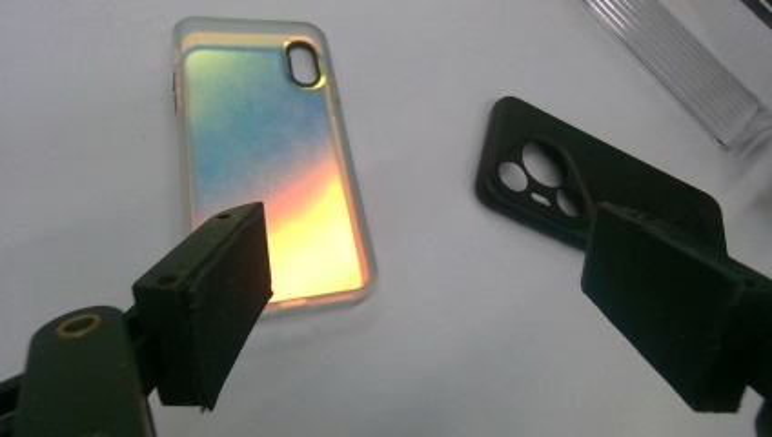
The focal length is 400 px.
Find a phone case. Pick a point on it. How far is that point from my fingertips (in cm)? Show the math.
Where the fingertips would meet: at (421, 225), depth: about 11.2 cm
Phone case: at (266, 153), depth: about 18.5 cm
Ahead = object depth - fingertip depth = 18.5 - 11.2 = 7.3 cm
Right of the fingertips: about -6.6 cm
Down from the fingertips: about -3.2 cm
Straight-line distance = sqrt(ahead^2 + right^2 + down^2) = sqrt(7.3^2 + (-6.6)^2 + (-3.2)^2) = 10.3 cm
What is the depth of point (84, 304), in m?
0.141
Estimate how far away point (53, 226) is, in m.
0.148
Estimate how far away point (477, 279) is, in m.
0.191
